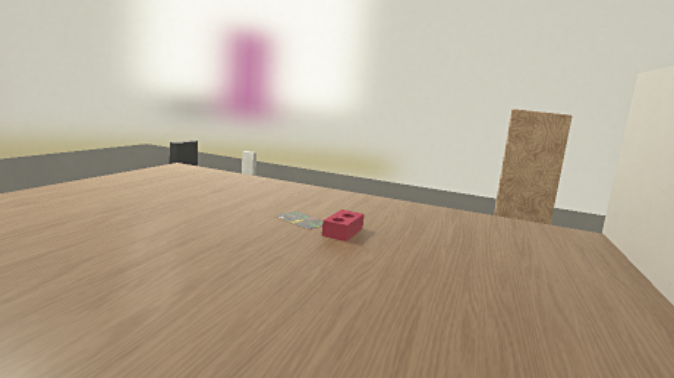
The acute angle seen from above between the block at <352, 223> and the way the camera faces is 22 degrees.
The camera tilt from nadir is 77 degrees.
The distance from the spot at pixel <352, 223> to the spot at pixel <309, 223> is 8.7 cm.
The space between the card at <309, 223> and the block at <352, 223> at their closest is 1.3 cm.
